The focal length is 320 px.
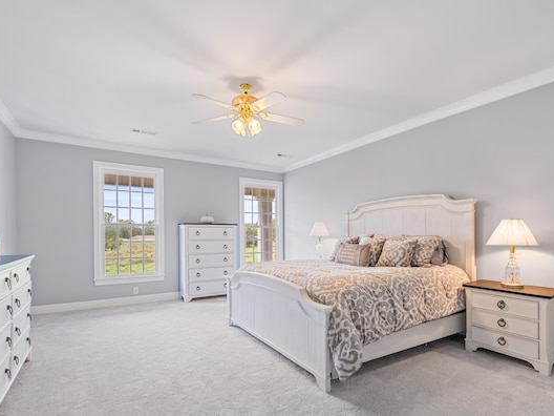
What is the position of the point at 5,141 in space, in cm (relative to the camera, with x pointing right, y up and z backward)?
(-337, 83, -419)

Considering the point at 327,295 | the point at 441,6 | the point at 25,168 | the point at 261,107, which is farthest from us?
the point at 25,168

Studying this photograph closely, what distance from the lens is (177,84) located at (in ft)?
10.3

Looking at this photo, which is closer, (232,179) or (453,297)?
(453,297)

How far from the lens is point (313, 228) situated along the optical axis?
5.49 metres

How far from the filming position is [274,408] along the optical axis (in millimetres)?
2190

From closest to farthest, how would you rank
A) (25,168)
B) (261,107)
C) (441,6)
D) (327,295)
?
(441,6) → (327,295) → (261,107) → (25,168)

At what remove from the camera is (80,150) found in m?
5.10

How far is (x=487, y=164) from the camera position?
3.37 meters

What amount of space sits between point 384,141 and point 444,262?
1.90 meters

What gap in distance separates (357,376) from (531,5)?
9.41 ft

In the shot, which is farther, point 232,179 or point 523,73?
point 232,179

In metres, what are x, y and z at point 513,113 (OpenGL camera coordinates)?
(2.37, 0.94, -3.15)

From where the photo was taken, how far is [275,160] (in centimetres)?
636

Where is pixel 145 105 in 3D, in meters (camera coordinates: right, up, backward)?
(-1.46, 1.14, -3.68)

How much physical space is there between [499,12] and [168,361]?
3.74m

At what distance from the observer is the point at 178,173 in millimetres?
5908

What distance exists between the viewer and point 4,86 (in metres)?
3.26

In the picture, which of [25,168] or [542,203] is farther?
[25,168]

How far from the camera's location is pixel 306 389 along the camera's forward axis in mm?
2421

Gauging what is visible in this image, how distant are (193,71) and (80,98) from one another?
58.8 inches

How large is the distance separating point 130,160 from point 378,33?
4.51m

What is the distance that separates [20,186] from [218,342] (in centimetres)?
365
